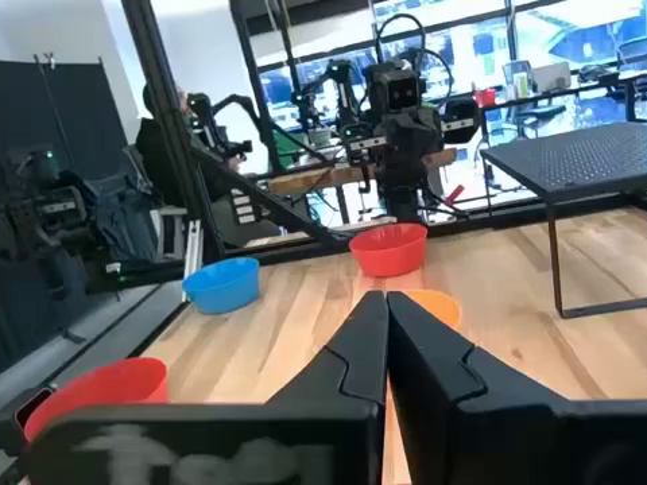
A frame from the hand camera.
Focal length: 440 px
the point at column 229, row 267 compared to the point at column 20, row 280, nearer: The point at column 229, row 267
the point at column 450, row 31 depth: 14.2 feet
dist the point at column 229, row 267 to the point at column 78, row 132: 9.7 feet
